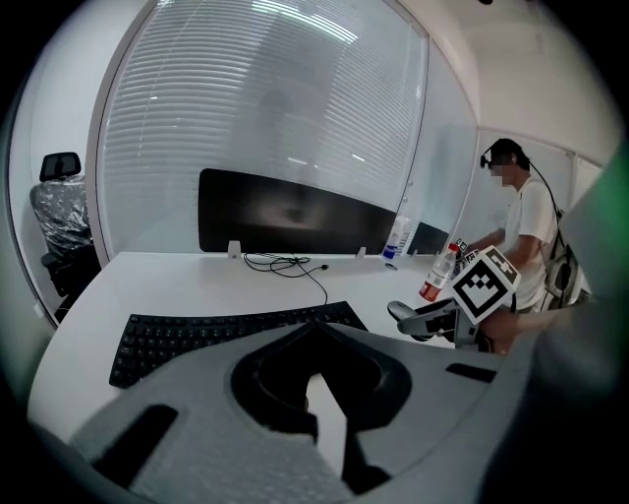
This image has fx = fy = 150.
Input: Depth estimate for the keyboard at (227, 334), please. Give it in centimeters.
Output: 19.7 centimeters
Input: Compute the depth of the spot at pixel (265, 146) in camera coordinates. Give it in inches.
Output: 14.6 inches
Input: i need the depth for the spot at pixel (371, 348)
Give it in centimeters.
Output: 6.4 centimeters
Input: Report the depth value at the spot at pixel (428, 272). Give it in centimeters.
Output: 75.8 centimeters
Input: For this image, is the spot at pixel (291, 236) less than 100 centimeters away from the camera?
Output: yep
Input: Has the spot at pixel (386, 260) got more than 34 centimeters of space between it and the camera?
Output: yep
